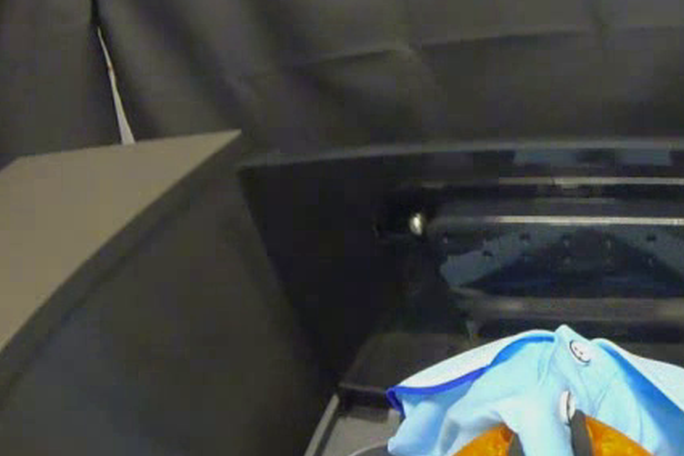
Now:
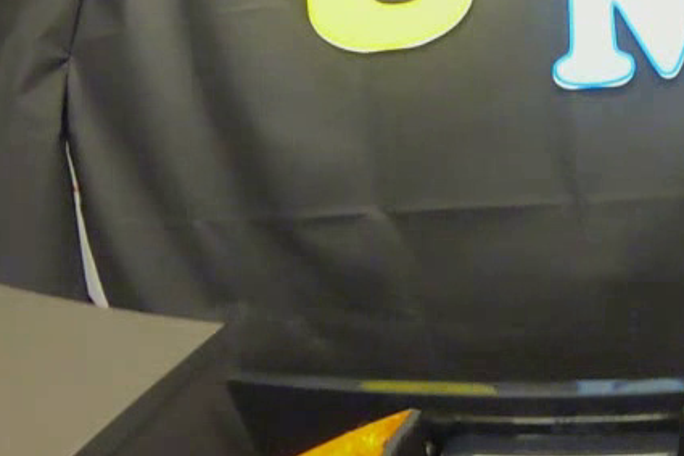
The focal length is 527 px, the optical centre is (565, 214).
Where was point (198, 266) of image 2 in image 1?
[231, 117]
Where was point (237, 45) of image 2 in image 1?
out of view
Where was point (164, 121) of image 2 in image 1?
out of view
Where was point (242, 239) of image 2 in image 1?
[278, 88]
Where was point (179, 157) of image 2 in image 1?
[211, 20]
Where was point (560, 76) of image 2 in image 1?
out of view
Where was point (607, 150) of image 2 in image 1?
out of view
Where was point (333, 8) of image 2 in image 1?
out of view
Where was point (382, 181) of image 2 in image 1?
[411, 20]
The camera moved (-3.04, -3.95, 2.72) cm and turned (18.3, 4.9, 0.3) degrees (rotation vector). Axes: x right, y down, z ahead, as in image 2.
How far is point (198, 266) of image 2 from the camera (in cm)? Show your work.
Match in image 1: (231, 117)
Lens distortion: too large to triangulate
Estimated depth ≈ 75.4 cm
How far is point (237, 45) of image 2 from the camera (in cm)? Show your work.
Match in image 1: out of view, so can't triangulate
Estimated depth ≈ 70.1 cm
